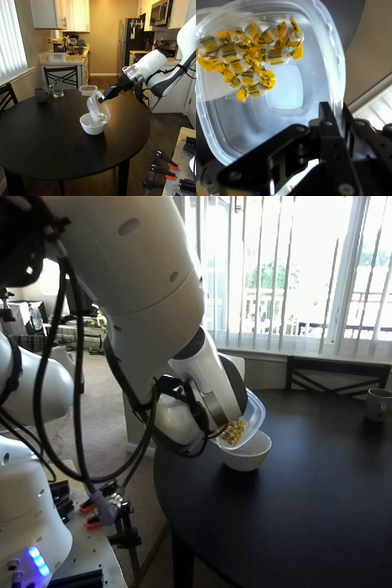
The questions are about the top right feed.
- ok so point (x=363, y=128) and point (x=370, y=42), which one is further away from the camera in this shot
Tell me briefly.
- I'd go with point (x=370, y=42).
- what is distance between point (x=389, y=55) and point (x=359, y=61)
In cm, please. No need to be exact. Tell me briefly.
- Best guess: 16 cm.
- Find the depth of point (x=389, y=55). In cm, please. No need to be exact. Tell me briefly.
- About 95 cm from the camera.
